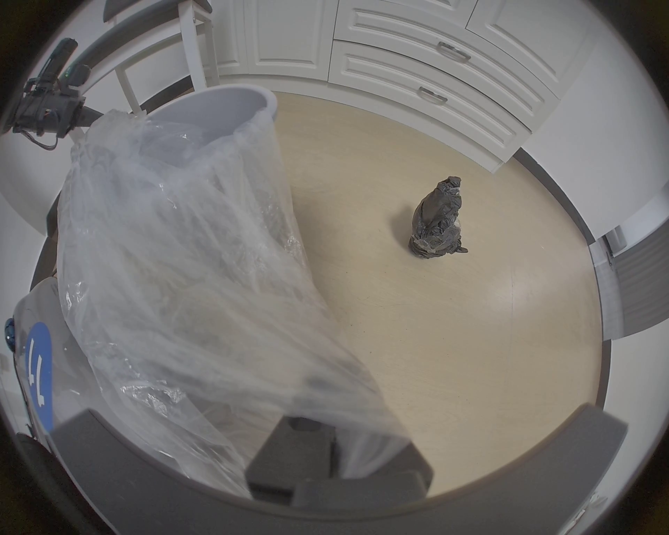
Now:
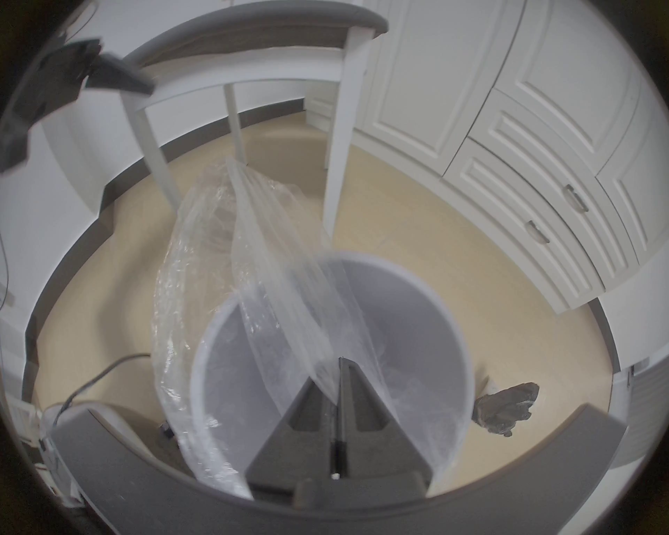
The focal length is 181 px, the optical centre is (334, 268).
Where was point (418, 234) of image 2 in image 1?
[310, 127]
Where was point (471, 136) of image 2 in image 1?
[337, 37]
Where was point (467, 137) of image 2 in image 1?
[334, 40]
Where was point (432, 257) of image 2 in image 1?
[327, 139]
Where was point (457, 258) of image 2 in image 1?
[355, 135]
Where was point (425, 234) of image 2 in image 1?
[319, 126]
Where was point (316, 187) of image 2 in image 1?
hidden
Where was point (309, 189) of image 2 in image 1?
hidden
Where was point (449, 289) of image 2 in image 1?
[349, 156]
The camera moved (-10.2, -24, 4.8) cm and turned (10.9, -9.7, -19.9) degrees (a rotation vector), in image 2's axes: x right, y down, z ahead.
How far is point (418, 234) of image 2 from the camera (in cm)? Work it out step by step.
In image 1: (310, 127)
Lens distortion: too large to triangulate
Depth by eye ≈ 52.5 cm
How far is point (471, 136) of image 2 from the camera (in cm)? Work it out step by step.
In image 1: (337, 37)
Lens distortion: too large to triangulate
Depth by eye ≈ 40.7 cm
